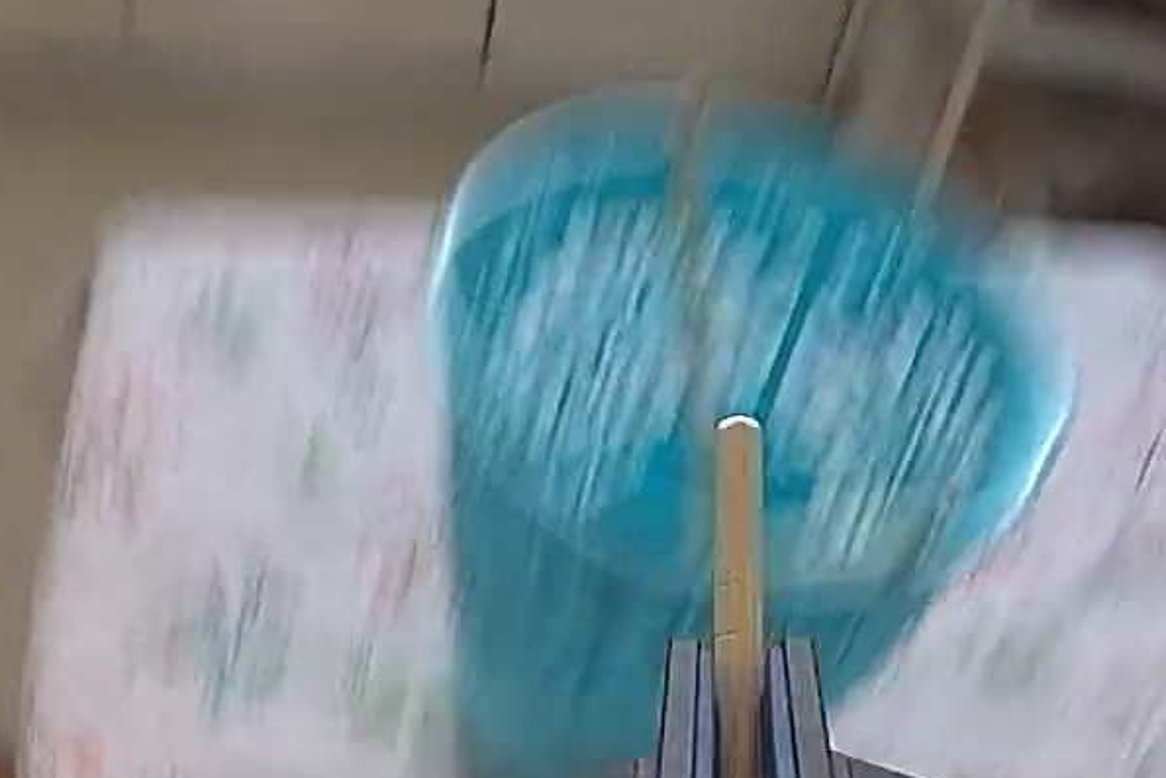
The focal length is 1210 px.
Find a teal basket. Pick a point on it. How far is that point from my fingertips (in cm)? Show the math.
Where the fingertips would meet: pixel (716, 686), depth ~ 13.1 cm
Teal basket: pixel (645, 269), depth ~ 30.1 cm
Ahead = object depth - fingertip depth = 30.1 - 13.1 = 17.0 cm
Right of the fingertips ~ -1.8 cm
Down from the fingertips ~ -6.0 cm
Distance = sqrt(ahead**2 + right**2 + down**2) = sqrt(17.0**2 + (-1.8)**2 + (-6.0)**2) = 18.1 cm
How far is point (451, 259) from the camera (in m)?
0.237
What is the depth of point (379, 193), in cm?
114.5
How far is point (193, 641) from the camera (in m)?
0.325
